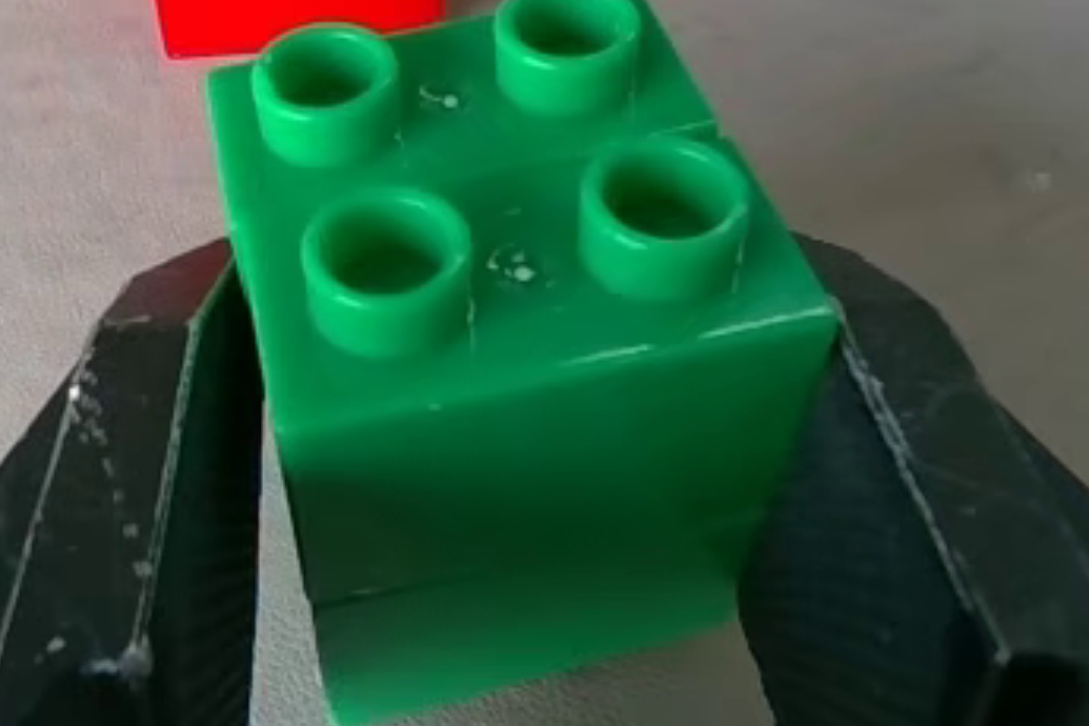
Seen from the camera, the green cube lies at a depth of 0.07 m.
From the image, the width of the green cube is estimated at 0.03 m.
